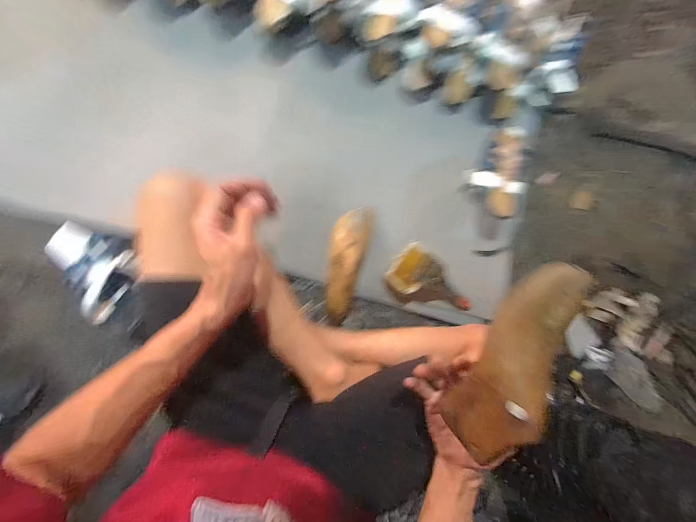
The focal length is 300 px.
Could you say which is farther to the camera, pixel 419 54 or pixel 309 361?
pixel 419 54

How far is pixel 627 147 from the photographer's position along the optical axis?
89.9 centimetres

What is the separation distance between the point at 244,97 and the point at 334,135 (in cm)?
21.3

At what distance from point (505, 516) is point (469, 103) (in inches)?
36.87

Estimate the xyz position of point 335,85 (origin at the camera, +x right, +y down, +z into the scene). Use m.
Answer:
(-0.029, -0.394, 0.685)

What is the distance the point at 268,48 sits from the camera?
622mm

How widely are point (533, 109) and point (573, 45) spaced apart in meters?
0.129

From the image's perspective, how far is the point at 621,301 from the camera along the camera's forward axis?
764 millimetres

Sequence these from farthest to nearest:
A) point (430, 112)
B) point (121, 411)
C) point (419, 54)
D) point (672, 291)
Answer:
point (672, 291), point (430, 112), point (419, 54), point (121, 411)

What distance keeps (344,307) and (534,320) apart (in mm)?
394

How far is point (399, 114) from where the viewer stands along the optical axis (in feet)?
2.414

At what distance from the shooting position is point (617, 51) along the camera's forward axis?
0.912 metres

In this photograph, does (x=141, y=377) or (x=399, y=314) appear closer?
(x=141, y=377)

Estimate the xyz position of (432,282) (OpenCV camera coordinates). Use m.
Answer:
(0.168, 0.042, 0.605)

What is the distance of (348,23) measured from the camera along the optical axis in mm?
618

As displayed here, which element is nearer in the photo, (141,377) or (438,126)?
(141,377)

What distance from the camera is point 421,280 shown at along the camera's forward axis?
610 mm

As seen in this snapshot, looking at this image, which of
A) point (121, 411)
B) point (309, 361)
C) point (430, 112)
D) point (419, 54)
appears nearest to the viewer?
point (121, 411)

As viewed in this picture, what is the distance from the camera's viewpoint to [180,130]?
67.5 centimetres

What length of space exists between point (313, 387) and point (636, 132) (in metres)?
1.119

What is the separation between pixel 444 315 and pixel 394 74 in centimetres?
54.2

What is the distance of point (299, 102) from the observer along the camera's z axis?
2.252 ft

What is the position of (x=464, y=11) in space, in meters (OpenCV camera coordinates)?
(0.234, -0.499, 0.610)
